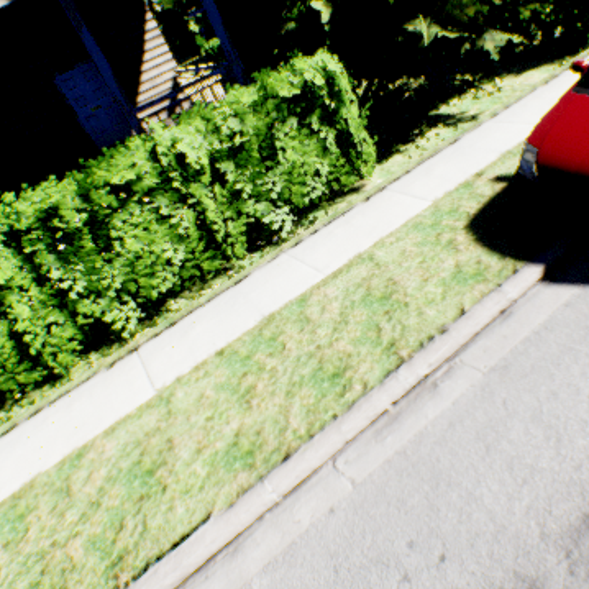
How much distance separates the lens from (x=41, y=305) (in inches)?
257

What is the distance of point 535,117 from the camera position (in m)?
7.43

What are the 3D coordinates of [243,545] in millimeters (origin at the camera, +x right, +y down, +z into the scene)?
(-339, 1748, 3948)

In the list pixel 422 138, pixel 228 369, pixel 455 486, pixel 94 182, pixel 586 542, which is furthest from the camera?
pixel 422 138

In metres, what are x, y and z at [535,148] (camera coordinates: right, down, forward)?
(2.40, -1.45, 4.91)

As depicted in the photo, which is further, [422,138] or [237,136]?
[422,138]

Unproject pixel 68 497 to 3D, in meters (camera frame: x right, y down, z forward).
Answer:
(-1.96, 1.75, 4.99)

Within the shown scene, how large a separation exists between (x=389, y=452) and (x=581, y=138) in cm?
328

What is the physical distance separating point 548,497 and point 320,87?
5818 millimetres

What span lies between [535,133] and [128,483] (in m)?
5.04

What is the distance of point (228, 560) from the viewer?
3909 millimetres

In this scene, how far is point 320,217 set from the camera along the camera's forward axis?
7877 millimetres

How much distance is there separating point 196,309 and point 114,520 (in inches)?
113

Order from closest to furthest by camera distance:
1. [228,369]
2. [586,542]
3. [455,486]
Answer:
[586,542]
[455,486]
[228,369]

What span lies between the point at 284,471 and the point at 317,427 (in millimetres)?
429

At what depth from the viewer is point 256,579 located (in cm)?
369

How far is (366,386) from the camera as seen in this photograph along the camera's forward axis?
14.7 feet

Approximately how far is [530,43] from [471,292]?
26.4 ft

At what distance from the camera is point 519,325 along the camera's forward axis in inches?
175

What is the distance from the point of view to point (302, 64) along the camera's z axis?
24.3ft

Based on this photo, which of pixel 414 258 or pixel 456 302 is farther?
pixel 414 258

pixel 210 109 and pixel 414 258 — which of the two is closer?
pixel 414 258

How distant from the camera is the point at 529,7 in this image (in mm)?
9008
